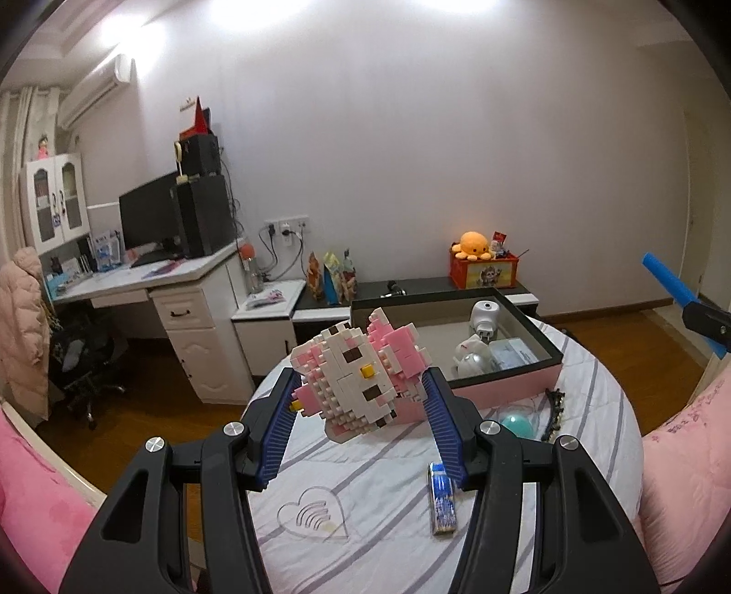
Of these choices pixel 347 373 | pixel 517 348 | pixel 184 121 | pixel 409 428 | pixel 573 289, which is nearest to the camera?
pixel 347 373

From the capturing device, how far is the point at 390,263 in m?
1.518

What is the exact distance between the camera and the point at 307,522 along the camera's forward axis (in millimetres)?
201

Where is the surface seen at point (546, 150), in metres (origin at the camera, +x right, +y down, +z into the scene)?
(1.061, -0.853, 1.230)

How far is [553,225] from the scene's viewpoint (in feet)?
4.637

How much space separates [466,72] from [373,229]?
104.9 cm

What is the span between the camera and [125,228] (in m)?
1.220

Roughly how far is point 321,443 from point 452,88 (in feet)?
5.213

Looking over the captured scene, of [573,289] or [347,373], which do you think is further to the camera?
[573,289]

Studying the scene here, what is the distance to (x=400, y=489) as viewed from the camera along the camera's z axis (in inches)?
9.19

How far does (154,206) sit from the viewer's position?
1.180 meters

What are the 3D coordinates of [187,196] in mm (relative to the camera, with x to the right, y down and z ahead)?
(-787, -451, 1018)

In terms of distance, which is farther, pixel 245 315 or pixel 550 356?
pixel 245 315

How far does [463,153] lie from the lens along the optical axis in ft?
4.181

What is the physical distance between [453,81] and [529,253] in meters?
1.077

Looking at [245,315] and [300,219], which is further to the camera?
[300,219]

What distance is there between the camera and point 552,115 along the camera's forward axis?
44.48 inches

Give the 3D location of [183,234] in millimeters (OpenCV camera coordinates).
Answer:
(-836, -294, 1084)

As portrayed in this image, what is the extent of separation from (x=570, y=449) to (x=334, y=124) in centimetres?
148.9

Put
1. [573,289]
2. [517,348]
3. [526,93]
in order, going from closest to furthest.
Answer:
1. [517,348]
2. [526,93]
3. [573,289]

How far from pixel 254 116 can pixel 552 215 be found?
1785 mm

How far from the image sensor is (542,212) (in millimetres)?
1384

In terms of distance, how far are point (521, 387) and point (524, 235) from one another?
143.6cm
